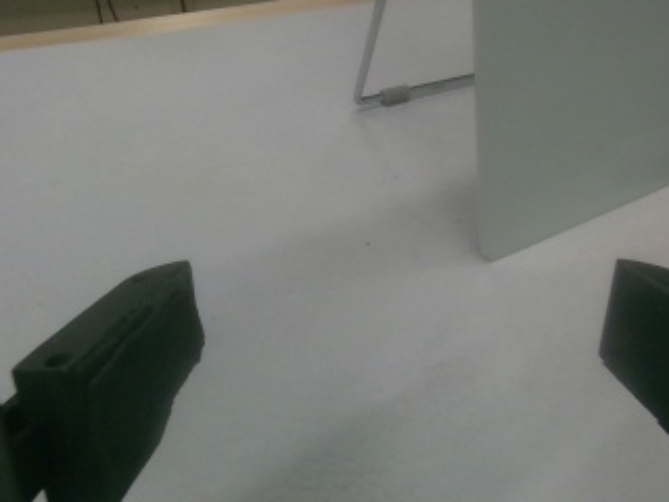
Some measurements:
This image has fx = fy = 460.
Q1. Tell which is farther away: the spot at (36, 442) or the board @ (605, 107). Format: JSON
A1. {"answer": "board @ (605, 107)"}

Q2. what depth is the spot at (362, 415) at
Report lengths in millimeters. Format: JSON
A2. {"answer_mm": 146}

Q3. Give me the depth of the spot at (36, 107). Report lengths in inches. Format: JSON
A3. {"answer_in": 11.4}

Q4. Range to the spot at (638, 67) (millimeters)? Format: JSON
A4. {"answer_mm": 196}

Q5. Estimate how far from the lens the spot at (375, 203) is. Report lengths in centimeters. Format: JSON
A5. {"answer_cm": 22.4}

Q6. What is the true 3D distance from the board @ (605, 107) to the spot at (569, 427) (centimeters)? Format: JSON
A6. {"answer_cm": 13.9}

